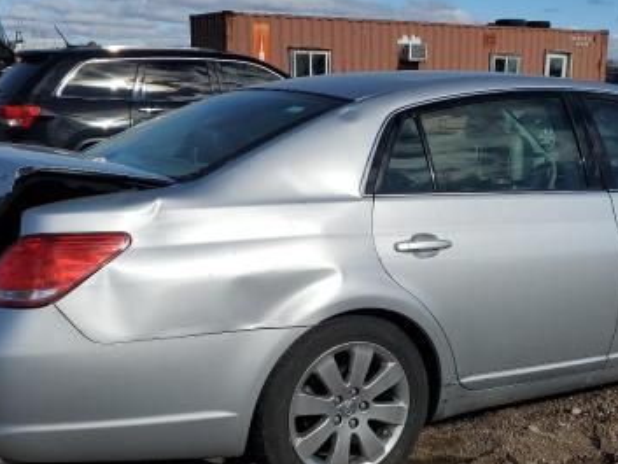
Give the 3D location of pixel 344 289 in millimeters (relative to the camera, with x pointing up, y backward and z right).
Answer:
(-197, -3172, 120)

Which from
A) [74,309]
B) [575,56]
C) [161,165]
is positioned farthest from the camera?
[575,56]

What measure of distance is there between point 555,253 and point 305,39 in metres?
22.3

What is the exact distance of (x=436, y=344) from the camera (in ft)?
11.2

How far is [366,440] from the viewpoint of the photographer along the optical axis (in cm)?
334

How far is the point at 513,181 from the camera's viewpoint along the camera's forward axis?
3.70m

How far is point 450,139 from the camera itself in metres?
3.61

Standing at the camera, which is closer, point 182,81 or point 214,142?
point 214,142

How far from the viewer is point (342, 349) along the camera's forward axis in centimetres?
323

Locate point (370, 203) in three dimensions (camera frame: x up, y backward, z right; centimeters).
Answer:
(10, -332, 22)

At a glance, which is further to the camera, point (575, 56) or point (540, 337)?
point (575, 56)

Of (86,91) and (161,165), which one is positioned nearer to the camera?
(161,165)

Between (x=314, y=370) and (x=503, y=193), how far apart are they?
1.06 m

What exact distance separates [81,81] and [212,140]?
212 inches

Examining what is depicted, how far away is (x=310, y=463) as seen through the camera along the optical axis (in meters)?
3.26

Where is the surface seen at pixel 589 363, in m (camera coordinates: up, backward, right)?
(-0.55, -3.84, 1.18)

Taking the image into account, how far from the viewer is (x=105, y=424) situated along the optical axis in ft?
9.60

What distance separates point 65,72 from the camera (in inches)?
338

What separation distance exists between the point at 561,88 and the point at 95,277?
7.12 feet

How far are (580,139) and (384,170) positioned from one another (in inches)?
40.5

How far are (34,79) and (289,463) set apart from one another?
6260mm

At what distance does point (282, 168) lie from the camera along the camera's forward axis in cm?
326

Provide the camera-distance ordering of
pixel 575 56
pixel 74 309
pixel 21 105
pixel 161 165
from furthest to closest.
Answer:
pixel 575 56
pixel 21 105
pixel 161 165
pixel 74 309
